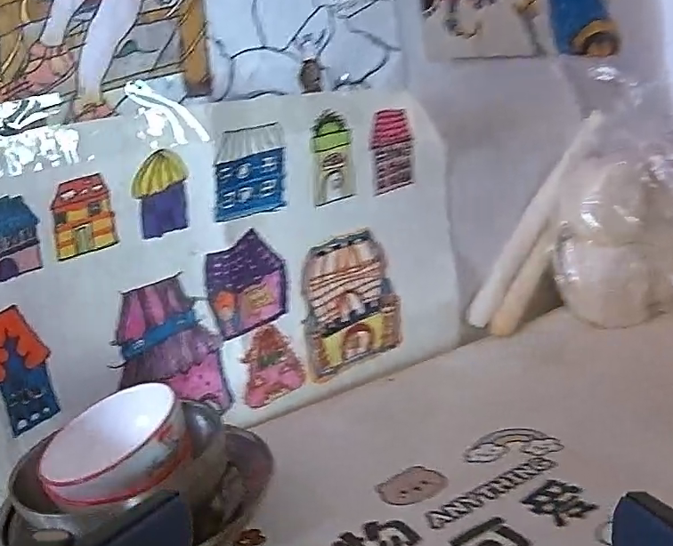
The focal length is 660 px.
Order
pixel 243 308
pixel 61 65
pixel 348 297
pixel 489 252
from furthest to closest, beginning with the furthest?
pixel 489 252, pixel 348 297, pixel 243 308, pixel 61 65

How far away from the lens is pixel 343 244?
49.6 cm

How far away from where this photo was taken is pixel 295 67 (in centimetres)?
45.6

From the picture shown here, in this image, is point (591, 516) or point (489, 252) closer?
point (591, 516)

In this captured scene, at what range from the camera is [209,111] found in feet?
1.391

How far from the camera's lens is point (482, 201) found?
556 mm

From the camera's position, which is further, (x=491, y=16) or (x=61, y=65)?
(x=491, y=16)

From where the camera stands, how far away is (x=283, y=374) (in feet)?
1.579

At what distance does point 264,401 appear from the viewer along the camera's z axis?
18.80 inches

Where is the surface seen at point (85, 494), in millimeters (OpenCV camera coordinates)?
(-126, 106, 297)

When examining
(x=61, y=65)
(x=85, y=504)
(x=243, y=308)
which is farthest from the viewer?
(x=243, y=308)

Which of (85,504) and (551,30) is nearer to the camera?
(85,504)

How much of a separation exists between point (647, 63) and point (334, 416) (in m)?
0.513

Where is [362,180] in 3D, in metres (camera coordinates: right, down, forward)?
(0.019, -0.070, 0.496)

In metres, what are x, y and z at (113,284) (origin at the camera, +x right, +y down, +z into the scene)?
(-0.145, 0.005, 0.413)

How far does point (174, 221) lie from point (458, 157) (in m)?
0.242

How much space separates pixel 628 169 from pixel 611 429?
0.749ft

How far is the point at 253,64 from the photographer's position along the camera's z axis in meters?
0.441

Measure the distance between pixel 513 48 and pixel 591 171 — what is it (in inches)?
5.14

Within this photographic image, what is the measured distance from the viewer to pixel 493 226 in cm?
56.5

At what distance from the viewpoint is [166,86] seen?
41.1 centimetres

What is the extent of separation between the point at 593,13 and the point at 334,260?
37.5 cm

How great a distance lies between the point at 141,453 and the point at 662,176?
0.440m
